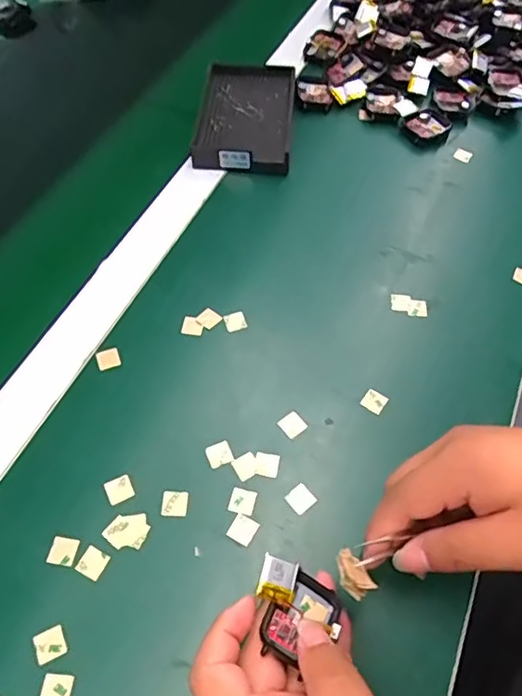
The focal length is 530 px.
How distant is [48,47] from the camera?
127.5 centimetres

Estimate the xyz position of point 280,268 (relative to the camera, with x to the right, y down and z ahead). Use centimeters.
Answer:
(1.7, -6.6, 44.6)

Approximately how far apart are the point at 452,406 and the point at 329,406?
89mm

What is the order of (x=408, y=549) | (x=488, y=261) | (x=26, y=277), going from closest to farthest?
(x=408, y=549) → (x=488, y=261) → (x=26, y=277)

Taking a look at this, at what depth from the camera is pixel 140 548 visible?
1.069 feet

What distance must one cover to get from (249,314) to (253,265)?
53 millimetres

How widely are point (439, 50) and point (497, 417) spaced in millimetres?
428

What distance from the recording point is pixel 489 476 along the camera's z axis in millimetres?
256

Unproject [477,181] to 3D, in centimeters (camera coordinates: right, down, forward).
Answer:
(20.4, -15.6, 49.5)

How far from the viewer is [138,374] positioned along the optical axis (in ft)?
1.278

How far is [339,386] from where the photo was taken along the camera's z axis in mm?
386

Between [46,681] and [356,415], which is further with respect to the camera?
[356,415]

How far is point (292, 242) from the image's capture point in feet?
1.519

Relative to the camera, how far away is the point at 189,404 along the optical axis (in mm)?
379

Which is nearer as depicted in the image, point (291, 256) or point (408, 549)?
point (408, 549)

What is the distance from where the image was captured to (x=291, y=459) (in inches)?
14.01

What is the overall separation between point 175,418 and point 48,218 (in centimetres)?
33.8

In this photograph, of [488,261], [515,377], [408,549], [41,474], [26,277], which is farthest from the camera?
[26,277]

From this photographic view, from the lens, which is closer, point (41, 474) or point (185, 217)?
point (41, 474)

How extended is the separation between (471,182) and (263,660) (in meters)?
0.434

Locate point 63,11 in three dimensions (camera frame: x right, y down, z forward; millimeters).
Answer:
(-452, -772, 1268)

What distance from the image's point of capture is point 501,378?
15.31 inches

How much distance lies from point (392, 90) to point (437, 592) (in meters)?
0.483
